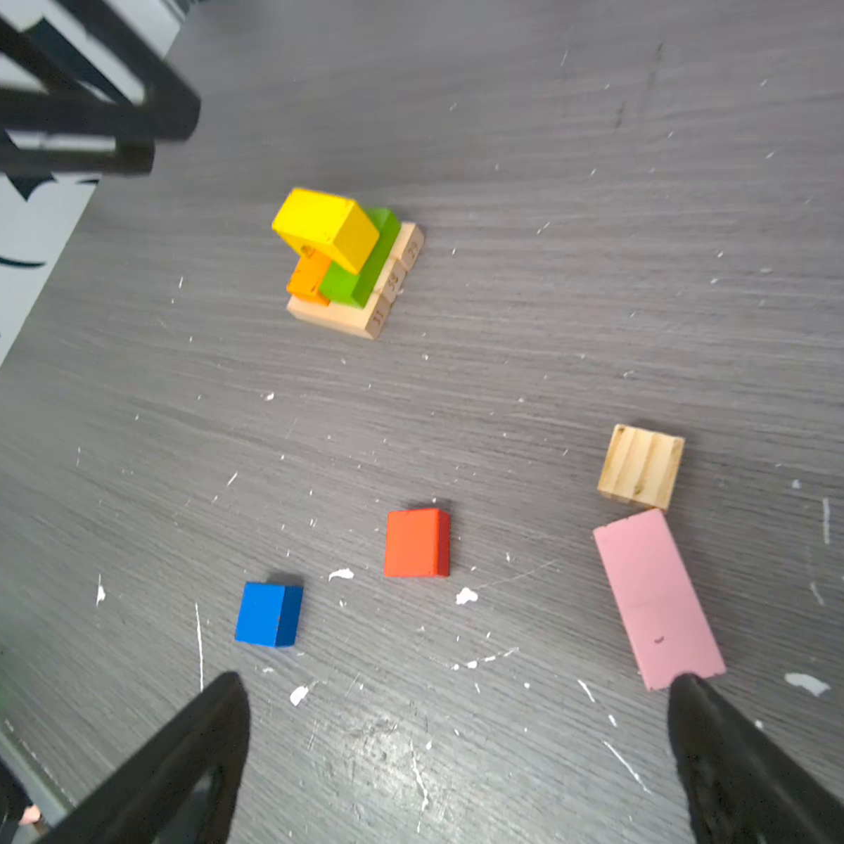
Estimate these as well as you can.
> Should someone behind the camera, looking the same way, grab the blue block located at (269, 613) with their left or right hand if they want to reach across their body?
right
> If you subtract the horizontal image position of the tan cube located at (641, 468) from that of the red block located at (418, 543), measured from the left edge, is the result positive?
no
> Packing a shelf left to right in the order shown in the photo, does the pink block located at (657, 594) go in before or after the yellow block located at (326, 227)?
after
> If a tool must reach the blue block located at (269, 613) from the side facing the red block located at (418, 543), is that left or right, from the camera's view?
right
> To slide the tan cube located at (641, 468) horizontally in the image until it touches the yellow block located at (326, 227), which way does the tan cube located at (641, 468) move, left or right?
left
